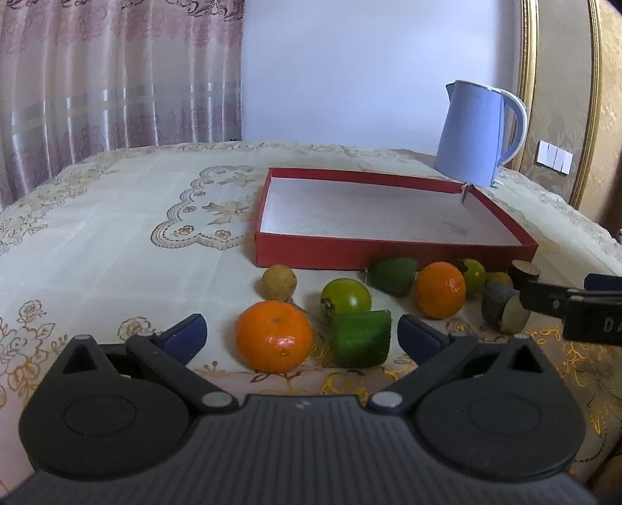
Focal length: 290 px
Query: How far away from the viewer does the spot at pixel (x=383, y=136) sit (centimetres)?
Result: roughly 117 cm
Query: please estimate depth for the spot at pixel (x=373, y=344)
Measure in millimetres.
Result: roughly 153 mm
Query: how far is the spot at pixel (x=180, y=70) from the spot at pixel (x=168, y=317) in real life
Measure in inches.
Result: roughly 44 in
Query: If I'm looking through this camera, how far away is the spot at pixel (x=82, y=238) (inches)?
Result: roughly 11 in
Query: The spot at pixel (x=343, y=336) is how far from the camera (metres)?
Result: roughly 0.16 m
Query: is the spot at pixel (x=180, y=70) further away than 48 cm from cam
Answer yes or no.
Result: yes
